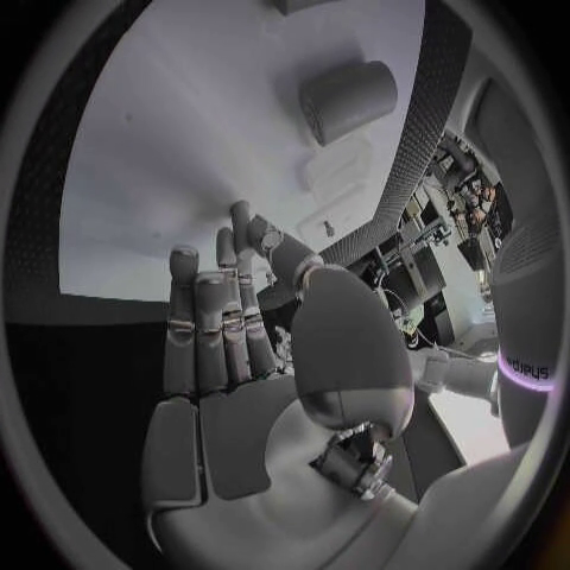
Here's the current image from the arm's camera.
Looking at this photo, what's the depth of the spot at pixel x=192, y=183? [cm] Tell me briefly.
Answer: The range from the camera to the spot at pixel x=192, y=183 is 9.2 cm.
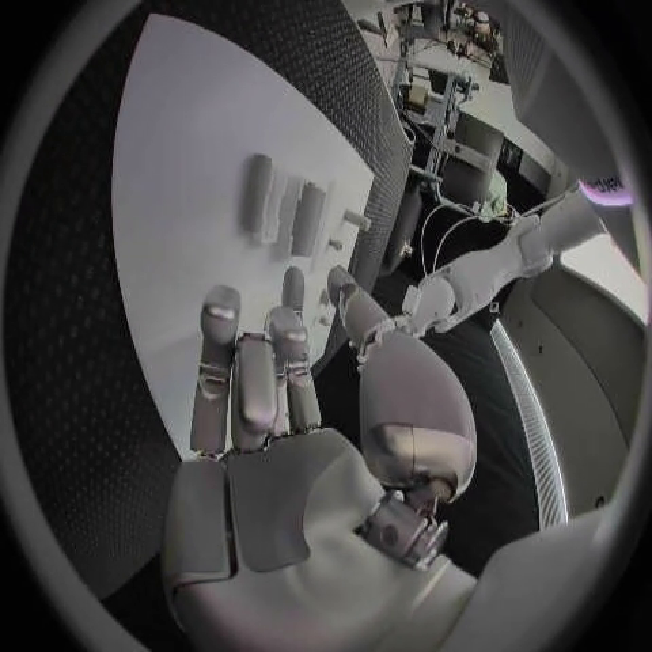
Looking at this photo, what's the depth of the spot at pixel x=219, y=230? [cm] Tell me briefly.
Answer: The range from the camera to the spot at pixel x=219, y=230 is 12.5 cm.
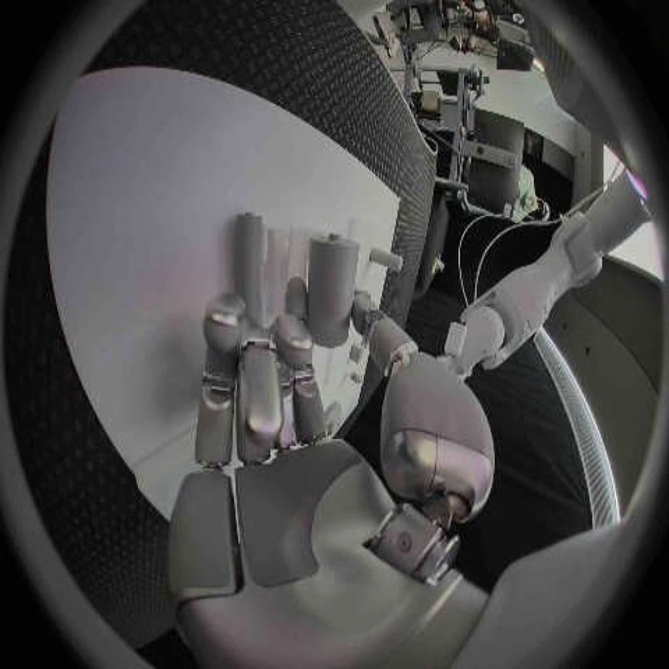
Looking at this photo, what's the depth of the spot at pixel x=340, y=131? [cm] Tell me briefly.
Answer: The range from the camera to the spot at pixel x=340, y=131 is 13.7 cm.
